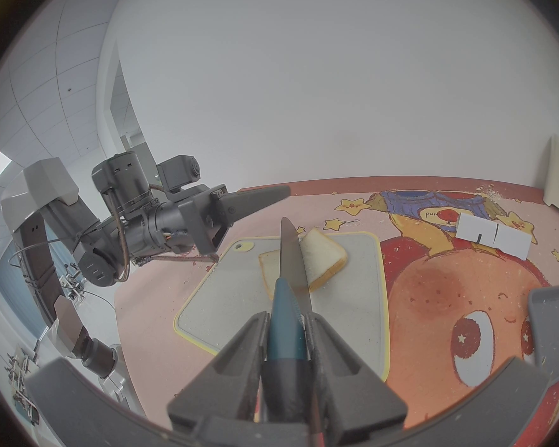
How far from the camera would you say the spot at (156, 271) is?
0.334 meters
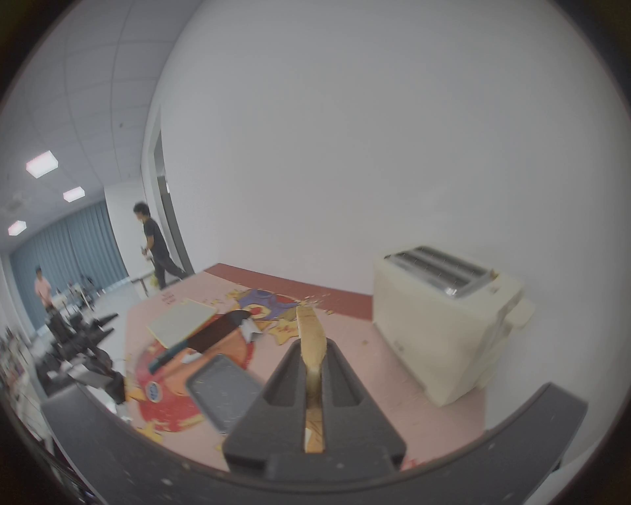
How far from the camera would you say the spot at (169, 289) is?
0.608 meters
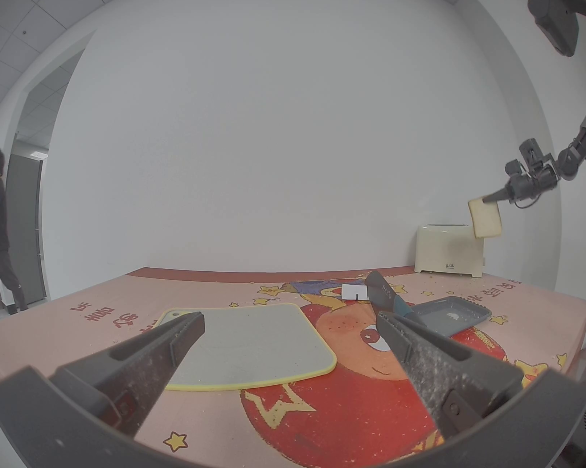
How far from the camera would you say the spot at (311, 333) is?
0.270 meters
